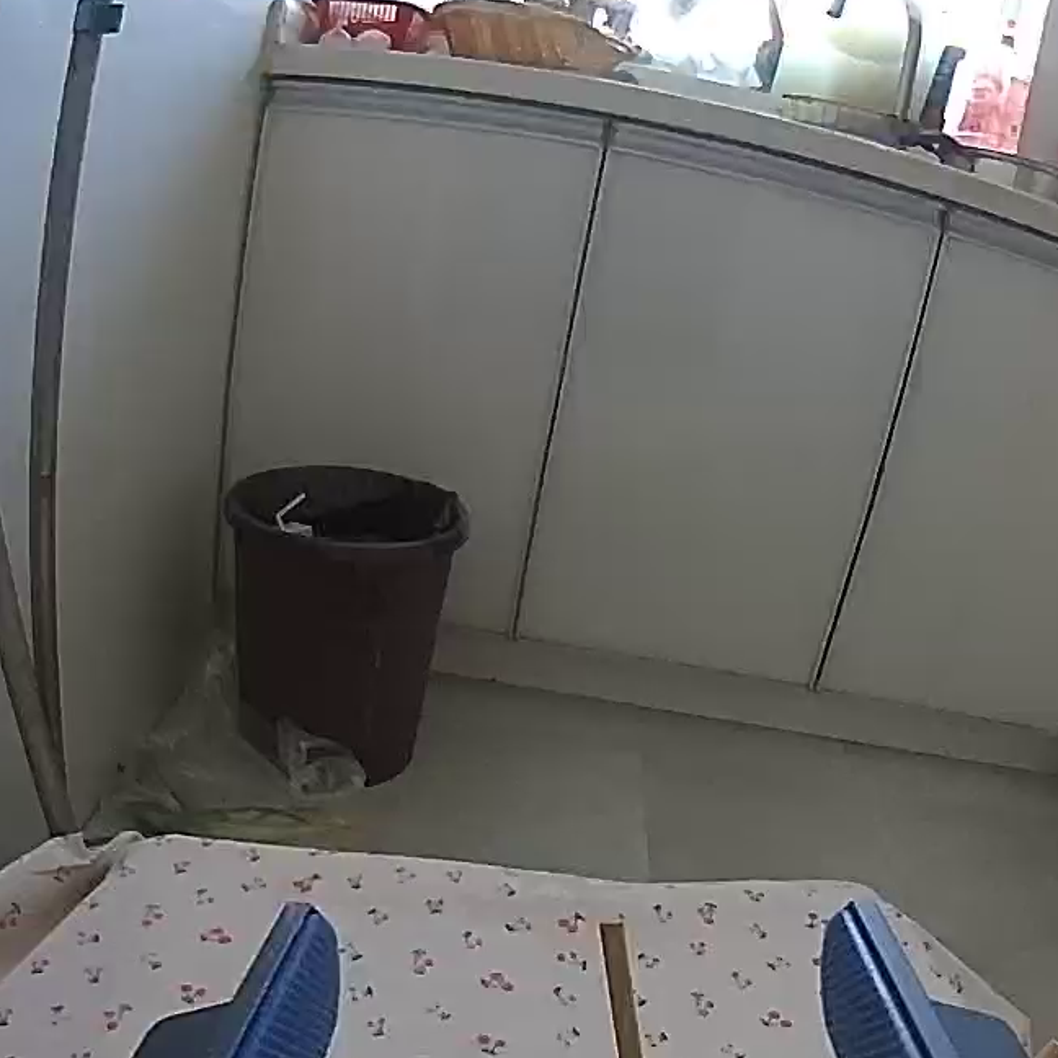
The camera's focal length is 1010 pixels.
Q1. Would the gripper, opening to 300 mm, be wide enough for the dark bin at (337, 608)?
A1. yep

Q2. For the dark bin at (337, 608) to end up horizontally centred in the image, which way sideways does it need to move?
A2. right

